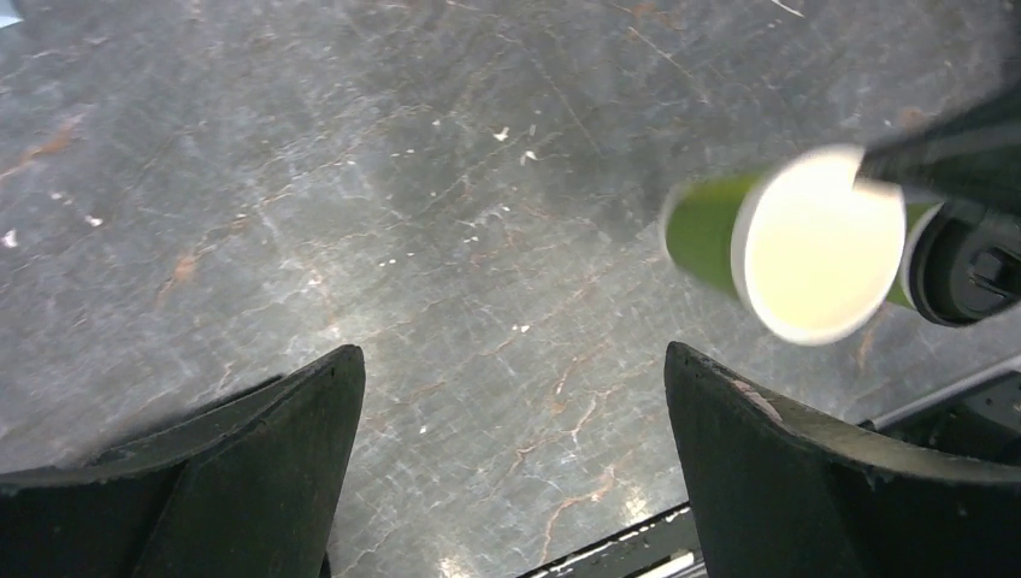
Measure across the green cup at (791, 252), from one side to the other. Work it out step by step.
True size ≈ 8.5 cm
Edges: (769, 174), (818, 344)
Size in the image = √((818 - 769)² + (344 - 174)²) = 177 px
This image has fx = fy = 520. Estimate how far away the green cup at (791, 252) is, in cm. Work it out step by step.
Distance = focal length · true size / size in the image = 520 · 8.5 / 177 = 25.0 cm
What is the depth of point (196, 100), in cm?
32.5
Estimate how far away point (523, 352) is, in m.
0.406
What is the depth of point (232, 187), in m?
0.339
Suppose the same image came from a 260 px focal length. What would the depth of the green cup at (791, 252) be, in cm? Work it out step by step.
Distance = focal length · true size / size in the image = 260 · 8.5 / 177 = 12.5 cm
